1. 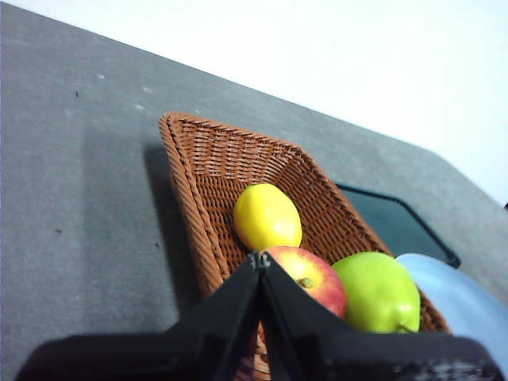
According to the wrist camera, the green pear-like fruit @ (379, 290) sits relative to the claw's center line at eight centimetres down.
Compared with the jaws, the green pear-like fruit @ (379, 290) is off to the right.
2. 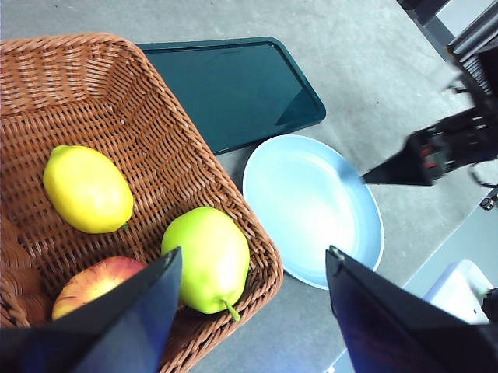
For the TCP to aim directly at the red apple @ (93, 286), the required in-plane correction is ten centimetres left and seven centimetres down.
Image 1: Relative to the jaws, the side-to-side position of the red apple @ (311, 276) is three centimetres right.
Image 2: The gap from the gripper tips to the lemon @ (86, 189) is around nineteen centimetres.
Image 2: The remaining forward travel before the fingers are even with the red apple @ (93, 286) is eight centimetres.
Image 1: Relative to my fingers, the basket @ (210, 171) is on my left.
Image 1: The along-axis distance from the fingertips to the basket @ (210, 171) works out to twenty-eight centimetres.
